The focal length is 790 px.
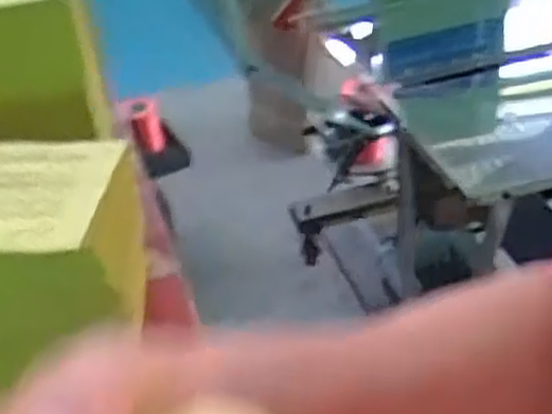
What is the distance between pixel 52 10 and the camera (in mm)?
634

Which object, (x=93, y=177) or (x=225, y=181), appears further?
(x=225, y=181)

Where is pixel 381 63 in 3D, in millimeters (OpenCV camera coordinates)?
(186, -253, 1396)

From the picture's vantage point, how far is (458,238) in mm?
1466

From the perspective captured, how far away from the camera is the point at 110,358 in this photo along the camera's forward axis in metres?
0.20

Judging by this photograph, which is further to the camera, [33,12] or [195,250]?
[195,250]

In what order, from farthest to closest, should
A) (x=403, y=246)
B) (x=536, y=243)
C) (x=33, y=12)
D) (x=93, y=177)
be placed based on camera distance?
1. (x=403, y=246)
2. (x=536, y=243)
3. (x=33, y=12)
4. (x=93, y=177)

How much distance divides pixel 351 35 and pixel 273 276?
2.274 ft

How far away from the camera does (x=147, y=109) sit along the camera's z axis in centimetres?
189.0

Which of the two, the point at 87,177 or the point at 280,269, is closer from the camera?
the point at 87,177

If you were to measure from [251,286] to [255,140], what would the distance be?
1.370ft

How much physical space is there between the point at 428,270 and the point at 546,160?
51.8 centimetres

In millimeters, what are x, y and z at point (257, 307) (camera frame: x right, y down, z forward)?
(-44, 246, 1929)

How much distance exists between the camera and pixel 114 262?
0.99 m

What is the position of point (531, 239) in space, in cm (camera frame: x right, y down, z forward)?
(39.2, 5.1, 123.5)

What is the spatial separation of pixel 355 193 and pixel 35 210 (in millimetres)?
1325

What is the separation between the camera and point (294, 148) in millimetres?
2172

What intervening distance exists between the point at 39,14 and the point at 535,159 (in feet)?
4.34

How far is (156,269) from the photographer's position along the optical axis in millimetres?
691

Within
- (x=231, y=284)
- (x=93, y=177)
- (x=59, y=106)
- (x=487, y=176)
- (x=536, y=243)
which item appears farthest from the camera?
(x=231, y=284)

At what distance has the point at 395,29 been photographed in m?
1.37

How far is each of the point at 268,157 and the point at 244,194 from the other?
126 mm

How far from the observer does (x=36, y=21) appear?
64.5cm
